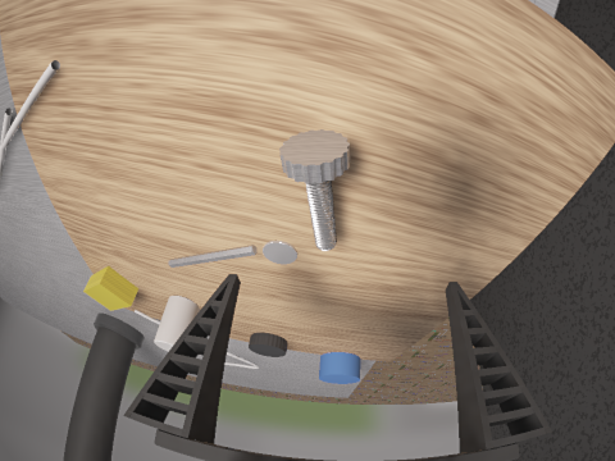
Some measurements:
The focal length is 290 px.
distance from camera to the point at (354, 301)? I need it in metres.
~0.234 metres
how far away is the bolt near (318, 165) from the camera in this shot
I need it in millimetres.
~106 millimetres
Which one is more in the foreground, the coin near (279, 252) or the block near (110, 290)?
The coin
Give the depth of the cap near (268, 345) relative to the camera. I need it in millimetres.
~298 millimetres
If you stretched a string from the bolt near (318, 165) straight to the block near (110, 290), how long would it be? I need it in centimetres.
~25.6 centimetres
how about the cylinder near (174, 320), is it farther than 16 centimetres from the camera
Yes
